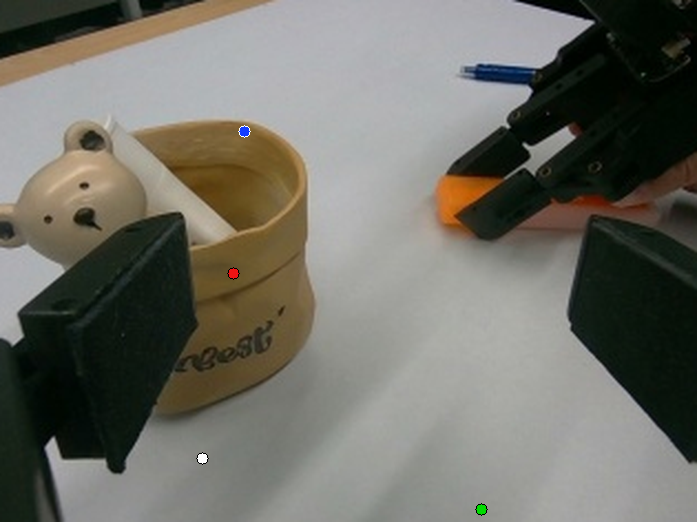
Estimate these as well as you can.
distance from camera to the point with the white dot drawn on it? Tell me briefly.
The depth is 0.165 m.
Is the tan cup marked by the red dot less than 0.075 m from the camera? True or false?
False.
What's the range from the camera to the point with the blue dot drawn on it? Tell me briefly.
I'd estimate 0.170 m.
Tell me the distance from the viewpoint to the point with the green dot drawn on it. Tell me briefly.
0.156 m or so.
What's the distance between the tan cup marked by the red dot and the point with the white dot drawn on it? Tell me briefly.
approx 0.073 m
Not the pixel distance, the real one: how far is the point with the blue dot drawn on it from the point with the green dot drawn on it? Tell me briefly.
Around 0.151 m.
